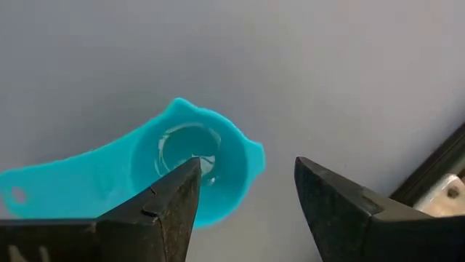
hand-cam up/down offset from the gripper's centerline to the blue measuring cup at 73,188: Down 17 mm
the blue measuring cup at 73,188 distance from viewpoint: 127 mm
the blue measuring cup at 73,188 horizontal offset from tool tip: Left 96 mm
